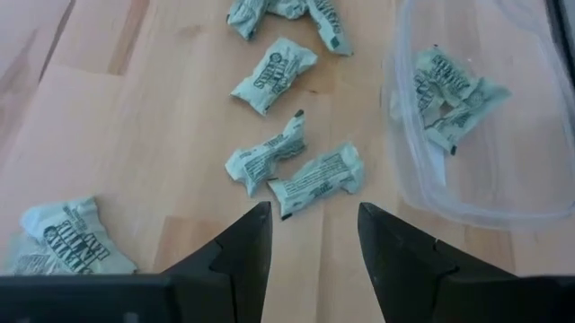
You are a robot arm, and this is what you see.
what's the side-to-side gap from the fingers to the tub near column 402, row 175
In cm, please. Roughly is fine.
6 centimeters to the right
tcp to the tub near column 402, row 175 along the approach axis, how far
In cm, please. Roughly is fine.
7 centimeters
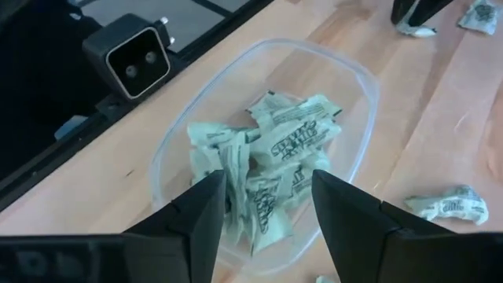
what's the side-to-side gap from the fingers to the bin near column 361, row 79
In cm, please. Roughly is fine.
9 centimeters to the right
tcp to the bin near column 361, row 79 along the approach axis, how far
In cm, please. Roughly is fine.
14 centimeters
